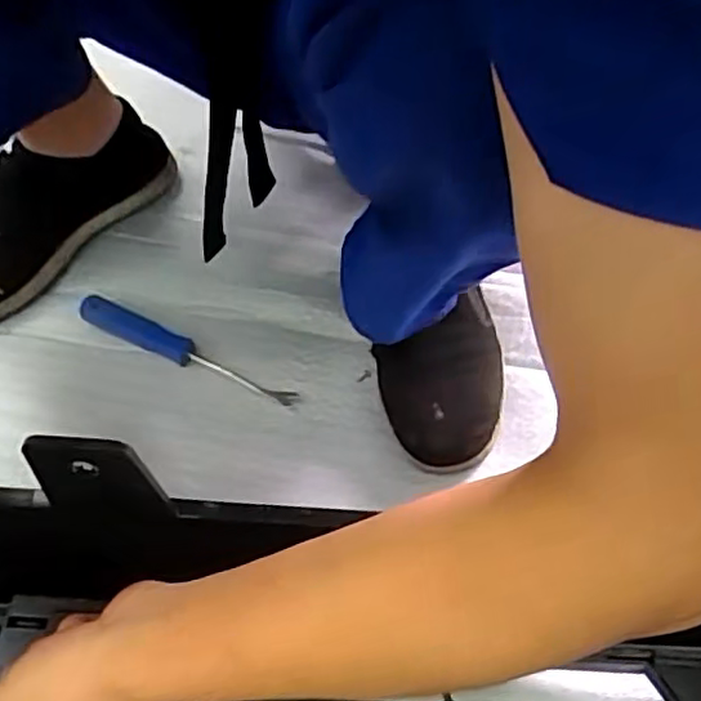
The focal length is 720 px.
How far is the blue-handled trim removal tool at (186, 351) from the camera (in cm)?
57.8
